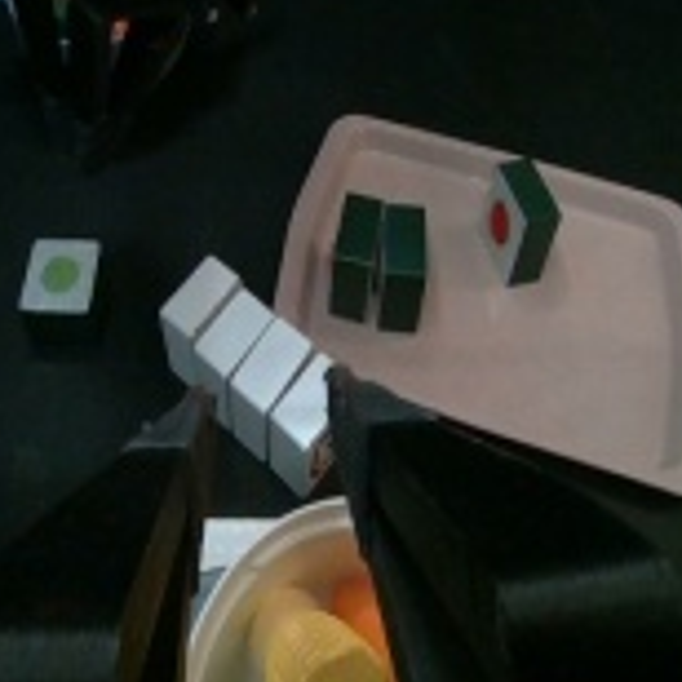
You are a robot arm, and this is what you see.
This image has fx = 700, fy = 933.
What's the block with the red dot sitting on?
the pink tray

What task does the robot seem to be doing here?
It seems to be picking up or arranging small tile-like blocks with the gripper.

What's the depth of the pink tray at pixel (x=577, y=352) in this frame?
41.4 centimetres

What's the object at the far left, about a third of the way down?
a block with a green dot

